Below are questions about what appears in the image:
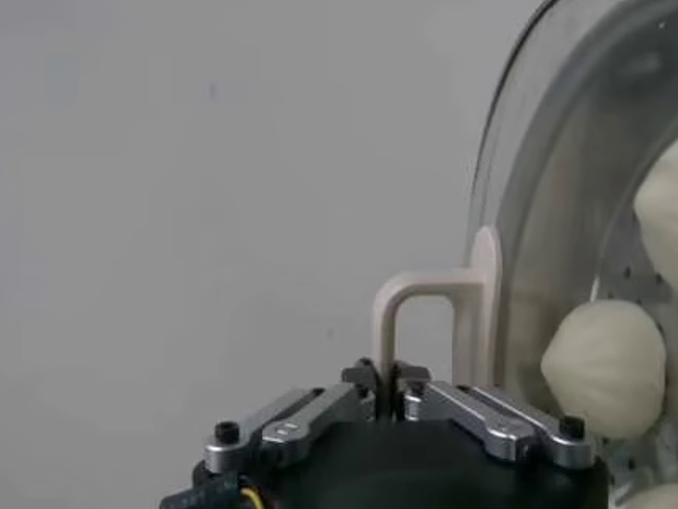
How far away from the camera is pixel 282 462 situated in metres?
0.145

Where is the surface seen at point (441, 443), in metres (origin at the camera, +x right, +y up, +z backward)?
(0.031, -0.057, -0.156)

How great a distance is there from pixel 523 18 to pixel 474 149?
0.140 m

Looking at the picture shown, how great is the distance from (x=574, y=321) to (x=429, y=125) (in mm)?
275

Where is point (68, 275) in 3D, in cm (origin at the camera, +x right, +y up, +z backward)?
(-25.7, -2.0, -50.1)

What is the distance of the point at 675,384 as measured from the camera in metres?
0.255

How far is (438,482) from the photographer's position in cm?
13.2

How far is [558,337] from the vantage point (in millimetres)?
298

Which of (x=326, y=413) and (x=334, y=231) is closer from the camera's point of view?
(x=326, y=413)

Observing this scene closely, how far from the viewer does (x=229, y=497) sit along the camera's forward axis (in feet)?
0.428

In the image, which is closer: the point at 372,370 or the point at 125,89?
the point at 372,370

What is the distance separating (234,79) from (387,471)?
0.445 m

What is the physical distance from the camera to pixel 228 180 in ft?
1.654

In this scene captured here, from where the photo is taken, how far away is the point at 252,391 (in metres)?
0.508

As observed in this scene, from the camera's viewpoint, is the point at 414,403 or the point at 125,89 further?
the point at 125,89

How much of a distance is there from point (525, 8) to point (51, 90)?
468 mm

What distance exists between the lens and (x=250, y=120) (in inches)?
19.84
